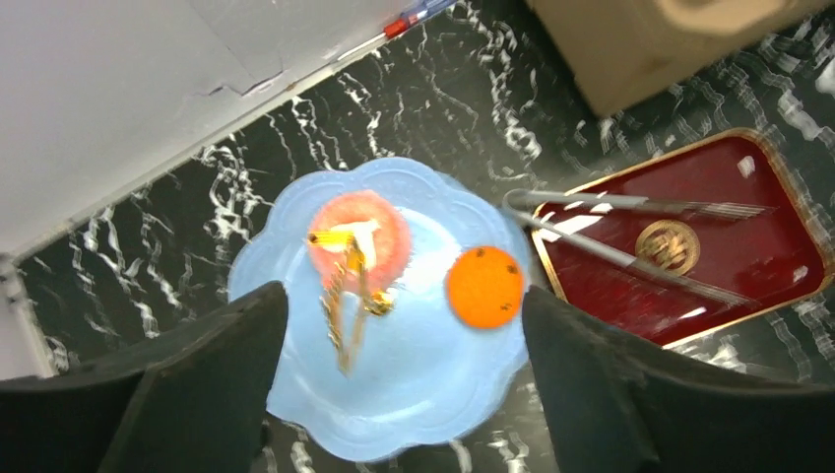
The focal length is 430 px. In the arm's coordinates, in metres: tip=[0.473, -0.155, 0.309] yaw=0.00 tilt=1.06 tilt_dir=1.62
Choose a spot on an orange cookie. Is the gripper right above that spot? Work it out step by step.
Orange cookie: pixel (485, 278)
Where the gripper would land: (418, 301)
Offset right in the image: about 0.036 m
Offset up in the image: about 0.012 m
Image right, in the arm's axes = (cos(yaw), sin(yaw)) = (cos(0.00), sin(0.00)) = (1.000, 0.000)
Image up, in the arm's axes = (-sin(yaw), cos(yaw)) = (0.000, 1.000)
Move = offset right * image right + offset up * image up = 0.036 * (1.000, 0.000) + 0.012 * (0.000, 1.000) = (0.036, 0.012) m
New position = tip + move = (0.473, -0.155) + (0.036, 0.012) = (0.509, -0.143) m
Length of the move = sqrt(0.036^2 + 0.012^2) = 0.038 m
Lined up (within 0.02 m)? 0.038 >= 0.02, so no
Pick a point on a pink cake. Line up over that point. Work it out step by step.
Pink cake: pixel (360, 212)
Where the gripper would land: (418, 301)
Offset right in the image: about -0.026 m
Offset up in the image: about 0.042 m
Image right, in the arm's axes = (cos(yaw), sin(yaw)) = (cos(0.00), sin(0.00)) = (1.000, 0.000)
Image up, in the arm's axes = (-sin(yaw), cos(yaw)) = (0.000, 1.000)
Move = offset right * image right + offset up * image up = -0.026 * (1.000, 0.000) + 0.042 * (0.000, 1.000) = (-0.026, 0.042) m
New position = tip + move = (0.473, -0.155) + (-0.026, 0.042) = (0.447, -0.113) m
Length of the move = sqrt((-0.026)^2 + 0.042^2) = 0.049 m
Lined up before the move (within 0.02 m)? 0.049 >= 0.02, so no
